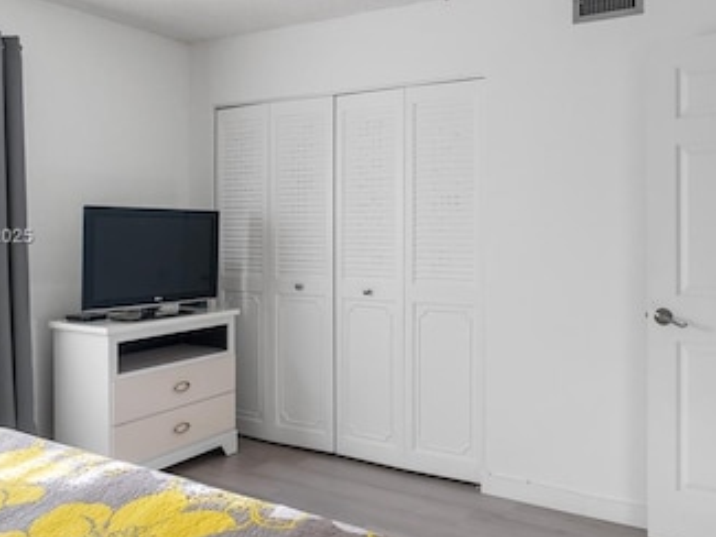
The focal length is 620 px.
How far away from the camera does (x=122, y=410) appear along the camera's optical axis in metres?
3.39

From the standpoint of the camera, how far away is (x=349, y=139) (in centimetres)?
363

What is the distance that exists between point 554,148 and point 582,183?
0.73 ft

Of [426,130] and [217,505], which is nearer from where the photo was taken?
[217,505]

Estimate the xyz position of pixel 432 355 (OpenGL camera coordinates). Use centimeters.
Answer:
(42, -47, -340)

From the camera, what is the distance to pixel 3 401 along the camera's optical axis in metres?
3.32

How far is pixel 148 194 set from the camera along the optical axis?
13.5 feet

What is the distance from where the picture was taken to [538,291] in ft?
9.69

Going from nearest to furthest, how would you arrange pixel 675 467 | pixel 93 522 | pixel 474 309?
pixel 93 522, pixel 675 467, pixel 474 309

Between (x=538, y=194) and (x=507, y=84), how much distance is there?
0.58m

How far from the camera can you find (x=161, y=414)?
3.56 metres

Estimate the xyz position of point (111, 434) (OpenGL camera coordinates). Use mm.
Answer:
(-1180, -808, -3353)

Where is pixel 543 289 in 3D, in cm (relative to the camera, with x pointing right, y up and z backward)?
(91, -10, -294)

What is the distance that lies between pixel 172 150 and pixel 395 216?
5.45 feet

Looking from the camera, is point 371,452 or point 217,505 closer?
point 217,505

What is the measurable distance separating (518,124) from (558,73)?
1.00ft

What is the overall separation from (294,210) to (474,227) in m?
1.22

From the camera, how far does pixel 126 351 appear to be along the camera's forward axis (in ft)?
12.8

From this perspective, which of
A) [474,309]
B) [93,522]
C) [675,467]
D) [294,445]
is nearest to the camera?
[93,522]

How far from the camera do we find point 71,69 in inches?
145

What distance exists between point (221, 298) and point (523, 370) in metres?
2.13

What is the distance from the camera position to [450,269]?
10.8ft

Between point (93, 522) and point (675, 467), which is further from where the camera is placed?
point (675, 467)
